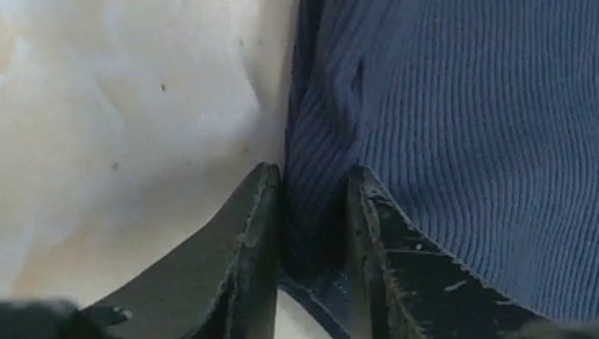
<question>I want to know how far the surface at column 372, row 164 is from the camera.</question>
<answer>15.6 cm</answer>
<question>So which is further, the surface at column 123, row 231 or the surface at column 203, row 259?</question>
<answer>the surface at column 123, row 231</answer>
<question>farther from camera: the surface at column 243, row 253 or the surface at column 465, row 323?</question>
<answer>the surface at column 243, row 253</answer>
